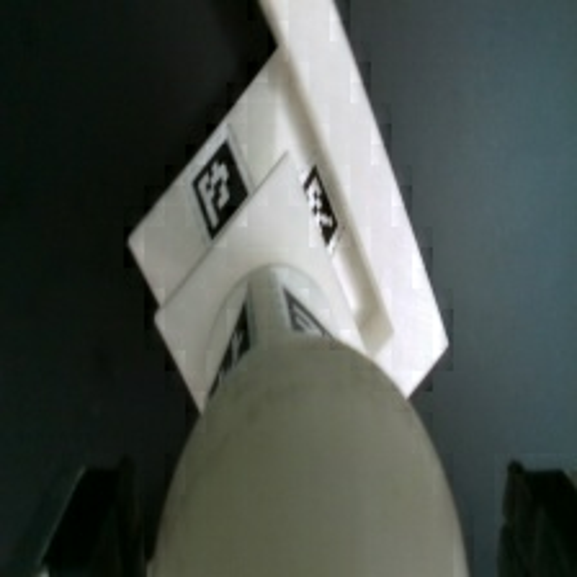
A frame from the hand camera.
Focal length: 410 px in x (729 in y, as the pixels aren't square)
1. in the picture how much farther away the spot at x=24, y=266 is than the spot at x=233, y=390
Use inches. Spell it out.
Four inches
